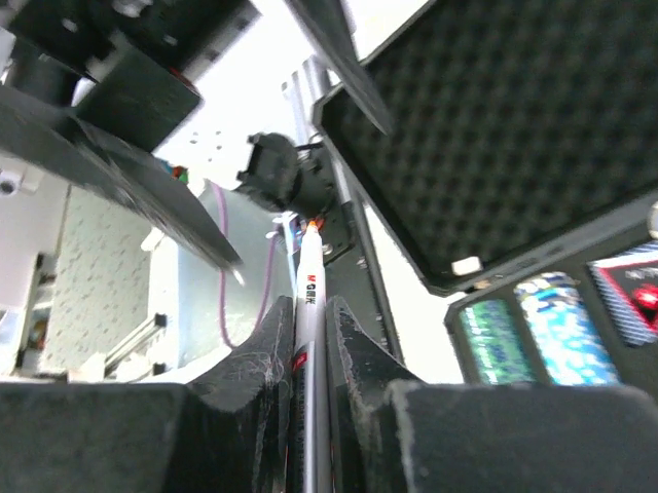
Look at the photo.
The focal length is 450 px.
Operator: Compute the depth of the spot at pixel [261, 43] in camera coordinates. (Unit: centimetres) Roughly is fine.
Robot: 76 cm.
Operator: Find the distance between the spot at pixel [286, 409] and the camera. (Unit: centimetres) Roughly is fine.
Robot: 10 cm.
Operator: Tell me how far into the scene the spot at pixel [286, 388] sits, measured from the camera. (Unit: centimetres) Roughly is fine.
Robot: 10 cm.
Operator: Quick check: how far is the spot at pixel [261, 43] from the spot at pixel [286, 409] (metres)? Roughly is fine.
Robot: 0.78 m.
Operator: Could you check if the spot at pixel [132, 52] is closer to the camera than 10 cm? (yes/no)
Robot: No.
